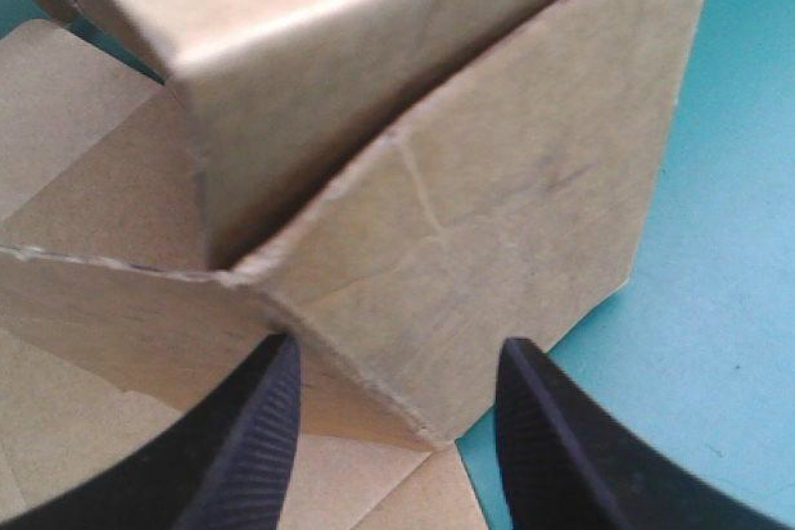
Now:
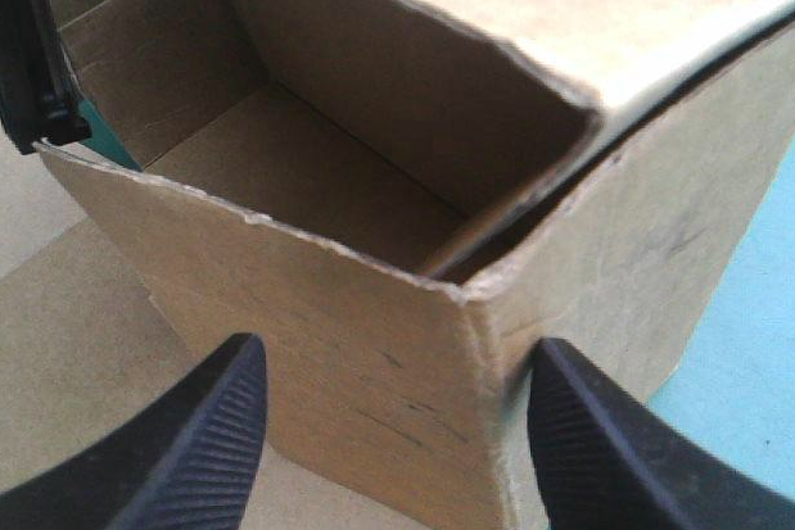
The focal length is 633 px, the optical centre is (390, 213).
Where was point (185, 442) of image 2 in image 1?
on the gripper
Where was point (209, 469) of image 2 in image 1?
on the gripper
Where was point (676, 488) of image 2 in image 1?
on the gripper
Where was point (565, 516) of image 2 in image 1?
on the gripper
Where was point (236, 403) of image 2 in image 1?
on the gripper
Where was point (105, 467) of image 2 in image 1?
on the gripper
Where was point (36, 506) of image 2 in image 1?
on the gripper
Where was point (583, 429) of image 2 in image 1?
on the gripper
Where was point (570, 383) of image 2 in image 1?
on the gripper
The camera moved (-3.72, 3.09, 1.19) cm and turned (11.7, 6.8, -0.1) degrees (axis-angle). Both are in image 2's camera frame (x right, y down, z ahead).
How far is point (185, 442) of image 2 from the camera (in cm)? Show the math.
In image 1: it moves with the camera, so can't triangulate
Depth ≈ 8.1 cm
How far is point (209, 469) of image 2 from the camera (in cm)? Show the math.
In image 1: it moves with the camera, so can't triangulate
Depth ≈ 9.1 cm
